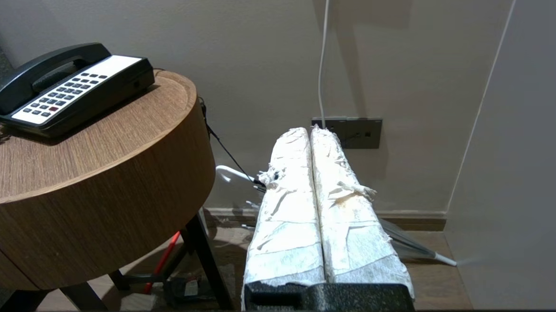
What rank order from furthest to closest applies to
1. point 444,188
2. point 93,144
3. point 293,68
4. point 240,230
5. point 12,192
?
point 240,230
point 444,188
point 293,68
point 93,144
point 12,192

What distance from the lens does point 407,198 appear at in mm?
907

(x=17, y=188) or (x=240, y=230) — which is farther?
(x=240, y=230)

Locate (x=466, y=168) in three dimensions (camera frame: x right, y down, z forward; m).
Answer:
(0.465, 0.031, 0.750)

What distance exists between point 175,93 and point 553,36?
585 mm

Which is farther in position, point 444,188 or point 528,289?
point 444,188

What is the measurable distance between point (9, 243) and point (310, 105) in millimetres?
601

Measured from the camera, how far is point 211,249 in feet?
2.017

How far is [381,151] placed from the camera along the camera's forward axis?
811mm

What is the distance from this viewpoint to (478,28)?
0.575 meters

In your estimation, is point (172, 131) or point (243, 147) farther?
point (243, 147)

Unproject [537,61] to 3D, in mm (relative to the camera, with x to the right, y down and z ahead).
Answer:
(409, -149, 474)

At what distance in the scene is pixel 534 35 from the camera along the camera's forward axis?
48.2cm

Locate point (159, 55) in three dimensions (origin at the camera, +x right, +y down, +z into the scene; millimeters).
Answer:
(-279, -238, 729)

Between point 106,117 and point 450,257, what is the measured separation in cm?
90.3

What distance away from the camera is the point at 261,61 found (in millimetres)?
704

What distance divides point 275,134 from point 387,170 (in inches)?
12.91

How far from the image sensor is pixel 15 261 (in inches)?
15.10

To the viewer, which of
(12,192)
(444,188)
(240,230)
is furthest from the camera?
(240,230)

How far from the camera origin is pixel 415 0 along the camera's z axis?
22.48 inches

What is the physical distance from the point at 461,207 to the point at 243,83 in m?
0.635

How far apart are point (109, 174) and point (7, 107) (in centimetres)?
23.6

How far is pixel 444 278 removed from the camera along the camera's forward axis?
80.9cm
